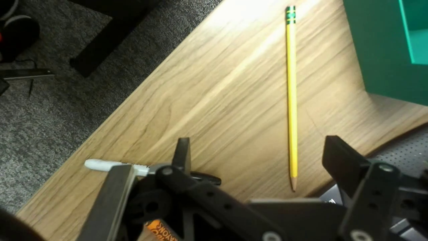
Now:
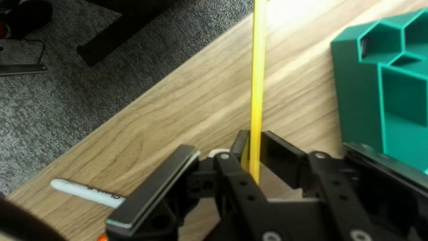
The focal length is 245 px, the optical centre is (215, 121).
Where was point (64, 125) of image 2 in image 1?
[66, 141]
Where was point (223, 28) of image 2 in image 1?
hidden
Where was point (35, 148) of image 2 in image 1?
[41, 169]
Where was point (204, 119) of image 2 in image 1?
[227, 74]
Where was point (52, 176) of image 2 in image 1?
[84, 158]
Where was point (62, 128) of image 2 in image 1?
[65, 144]
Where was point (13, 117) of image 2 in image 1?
[13, 142]
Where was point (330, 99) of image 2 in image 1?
[344, 34]
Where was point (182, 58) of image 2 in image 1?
hidden
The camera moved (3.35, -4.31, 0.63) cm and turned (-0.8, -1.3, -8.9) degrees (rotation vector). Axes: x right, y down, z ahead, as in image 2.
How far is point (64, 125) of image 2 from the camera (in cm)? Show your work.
In image 1: (66, 141)
Lens distortion: small
Corrected for the turn = (66, 141) rotated by (0.8, 1.3, 8.9) degrees = (73, 115)
Disparity in y = 115 - 125 = -10 px
Pixels from centre = 115 - 121 = -6 px
Depth = (focal length · move down - pixels from centre · move ahead) / disparity = (245 · (-4.31) - (-6) · 0.63) / (-10) = (-1055.95 - (-3.78)) / (-10) = -1052.17 / (-10) = 105.2 cm
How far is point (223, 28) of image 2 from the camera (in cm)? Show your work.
In image 1: hidden, so can't triangulate
Depth by eye ≈ 91.4 cm
